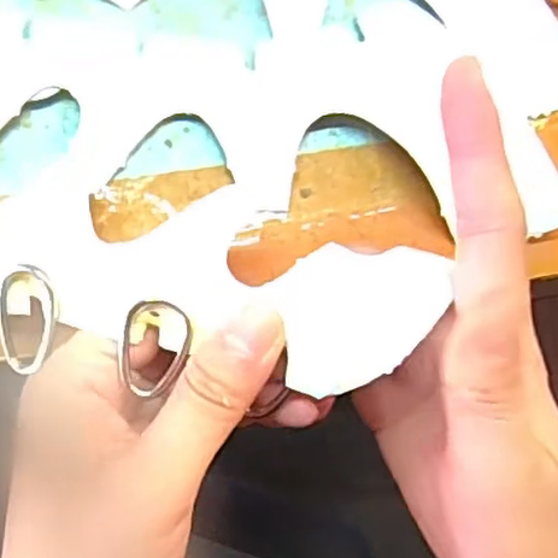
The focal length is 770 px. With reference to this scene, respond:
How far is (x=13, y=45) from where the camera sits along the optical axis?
248mm

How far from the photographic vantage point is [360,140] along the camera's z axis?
10.56 inches

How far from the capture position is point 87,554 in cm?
19.3

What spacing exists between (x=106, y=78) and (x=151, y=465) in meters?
0.128

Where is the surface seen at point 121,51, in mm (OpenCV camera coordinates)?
(-52, -74, 255)

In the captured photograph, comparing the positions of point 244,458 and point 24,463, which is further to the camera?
point 244,458

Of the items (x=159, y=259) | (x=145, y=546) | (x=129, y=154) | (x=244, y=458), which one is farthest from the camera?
(x=244, y=458)

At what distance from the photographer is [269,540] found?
0.378m

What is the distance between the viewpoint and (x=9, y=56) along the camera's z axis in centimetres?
24.7

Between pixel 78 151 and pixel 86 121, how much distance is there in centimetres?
1.0

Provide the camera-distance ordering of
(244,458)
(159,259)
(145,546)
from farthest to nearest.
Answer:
(244,458) > (159,259) > (145,546)

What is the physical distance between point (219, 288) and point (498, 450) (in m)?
0.083

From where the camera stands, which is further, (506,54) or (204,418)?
(506,54)

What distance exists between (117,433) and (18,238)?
6.5 cm

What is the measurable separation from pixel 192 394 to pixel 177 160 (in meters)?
0.092

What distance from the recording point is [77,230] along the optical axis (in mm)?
222

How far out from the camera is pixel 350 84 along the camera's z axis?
26.1cm

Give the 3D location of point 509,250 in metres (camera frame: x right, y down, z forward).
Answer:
(0.060, -0.007, 0.205)

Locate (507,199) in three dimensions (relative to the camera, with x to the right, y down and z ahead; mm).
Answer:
(59, -20, 205)

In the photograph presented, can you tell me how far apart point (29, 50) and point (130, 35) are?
0.033 meters

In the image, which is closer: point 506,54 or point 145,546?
point 145,546

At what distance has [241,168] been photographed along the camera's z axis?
257 mm

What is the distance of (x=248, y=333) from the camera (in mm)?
200
